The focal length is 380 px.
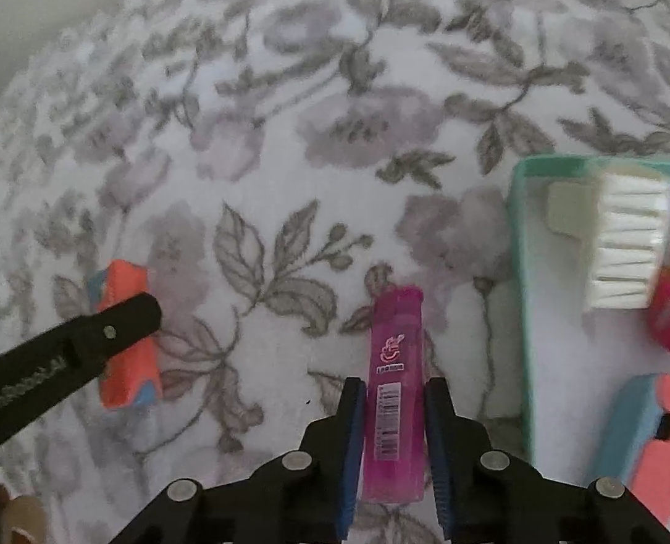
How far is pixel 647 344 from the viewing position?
11.7 centimetres

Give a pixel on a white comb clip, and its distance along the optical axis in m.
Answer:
(625, 237), 0.095 m

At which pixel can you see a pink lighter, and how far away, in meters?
[394, 404], 0.113 meters

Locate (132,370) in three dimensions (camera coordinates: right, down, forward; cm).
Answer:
(-8.9, 4.1, 14.4)

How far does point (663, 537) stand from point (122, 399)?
18.4 centimetres

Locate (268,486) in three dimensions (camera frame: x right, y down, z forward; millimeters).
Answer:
(-15, 44, 69)

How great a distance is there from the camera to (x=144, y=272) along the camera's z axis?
6.75 inches

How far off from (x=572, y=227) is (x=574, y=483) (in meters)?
0.107

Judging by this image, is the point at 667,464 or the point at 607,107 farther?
the point at 607,107

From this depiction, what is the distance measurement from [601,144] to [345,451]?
18.3cm

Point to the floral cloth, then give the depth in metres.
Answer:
(384, 101), 0.188 metres

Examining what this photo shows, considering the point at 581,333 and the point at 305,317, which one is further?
the point at 305,317

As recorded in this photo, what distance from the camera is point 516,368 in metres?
0.134

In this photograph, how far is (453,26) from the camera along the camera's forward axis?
19.4 cm

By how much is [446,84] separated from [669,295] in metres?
0.152

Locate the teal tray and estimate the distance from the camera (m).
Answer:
(526, 323), 0.111 m

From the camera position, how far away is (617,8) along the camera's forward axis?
175 mm

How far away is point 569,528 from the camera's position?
5.2 centimetres

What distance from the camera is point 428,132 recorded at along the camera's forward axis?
175 mm

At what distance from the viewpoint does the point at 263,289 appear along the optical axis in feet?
0.565
